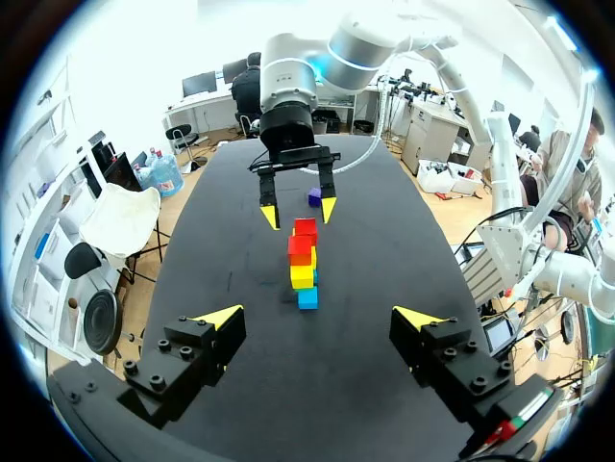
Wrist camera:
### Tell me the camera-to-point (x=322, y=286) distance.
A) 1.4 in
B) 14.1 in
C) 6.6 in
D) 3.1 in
B) 14.1 in

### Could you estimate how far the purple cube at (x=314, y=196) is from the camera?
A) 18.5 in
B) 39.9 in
A) 18.5 in

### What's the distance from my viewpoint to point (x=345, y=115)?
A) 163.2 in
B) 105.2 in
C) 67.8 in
B) 105.2 in

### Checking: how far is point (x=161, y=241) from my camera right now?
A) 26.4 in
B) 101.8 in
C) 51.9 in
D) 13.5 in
C) 51.9 in

